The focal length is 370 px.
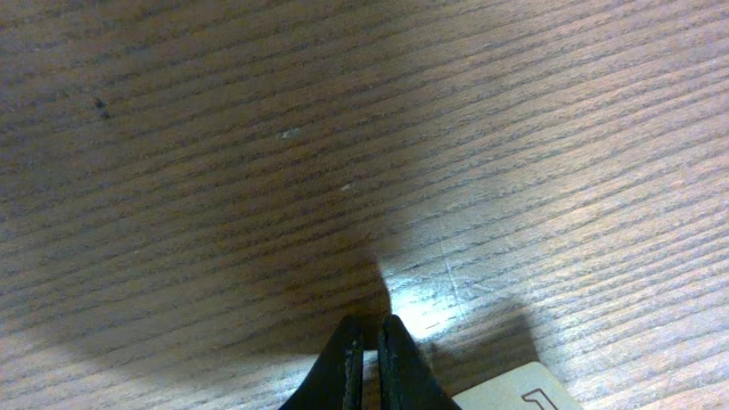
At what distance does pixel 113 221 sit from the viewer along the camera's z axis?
3.17 inches

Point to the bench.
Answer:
(228,136)

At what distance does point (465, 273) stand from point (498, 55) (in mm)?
54

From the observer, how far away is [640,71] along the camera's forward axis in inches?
3.54

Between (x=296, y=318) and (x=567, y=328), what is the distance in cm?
7.7

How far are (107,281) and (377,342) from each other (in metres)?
0.064

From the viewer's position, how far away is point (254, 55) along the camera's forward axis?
77 mm

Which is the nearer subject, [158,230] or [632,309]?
[158,230]

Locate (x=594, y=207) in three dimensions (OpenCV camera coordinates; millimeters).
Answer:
(60, 1, 97)

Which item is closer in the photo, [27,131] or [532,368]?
[27,131]

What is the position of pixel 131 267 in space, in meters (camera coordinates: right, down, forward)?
(-0.053, 0.014, 0.083)

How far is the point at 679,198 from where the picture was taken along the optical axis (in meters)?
0.101

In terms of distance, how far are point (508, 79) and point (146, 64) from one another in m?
0.078

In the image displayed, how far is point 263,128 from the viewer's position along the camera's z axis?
0.081m

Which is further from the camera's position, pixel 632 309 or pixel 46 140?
pixel 632 309

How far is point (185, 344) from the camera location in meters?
0.090

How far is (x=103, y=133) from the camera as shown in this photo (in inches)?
2.99

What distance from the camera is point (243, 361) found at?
93 mm
